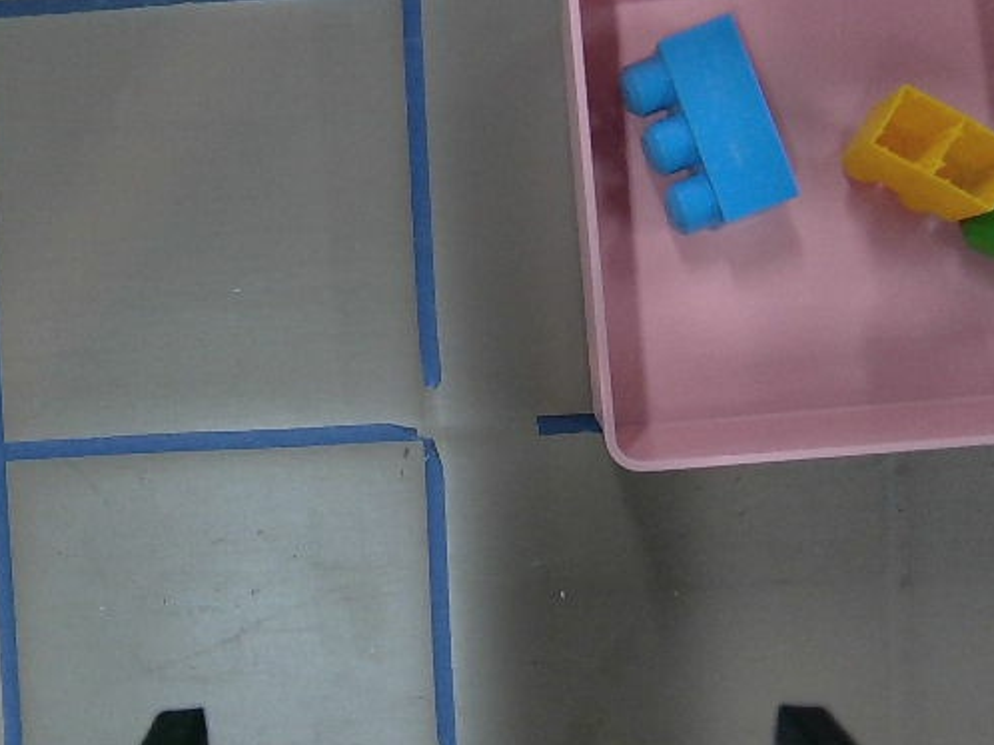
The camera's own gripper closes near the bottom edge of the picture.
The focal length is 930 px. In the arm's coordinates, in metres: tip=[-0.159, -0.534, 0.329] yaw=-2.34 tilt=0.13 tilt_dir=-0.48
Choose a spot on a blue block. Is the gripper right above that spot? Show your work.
Blue block: pixel (711, 118)
Where the gripper would land: (477, 500)
Error right in the image ≈ 0.115 m
Error up in the image ≈ 0.188 m
Image right, in the arm's axes = (cos(yaw), sin(yaw)) = (cos(-2.34), sin(-2.34)) = (-0.696, -0.718)
Image up, in the arm's axes = (-sin(yaw), cos(yaw)) = (0.718, -0.696)
Move = error right * image right + error up * image up = 0.115 * (-0.696, -0.718) + 0.188 * (0.718, -0.696) = (0.055, -0.213) m
Goal = tip + move = (-0.159, -0.534) + (0.055, -0.213) = (-0.104, -0.747) m
Distance to move = sqrt(0.055^2 + (-0.213)^2) = 0.220 m
Lined up (within 0.02 m)? 0.220 >= 0.02, so no
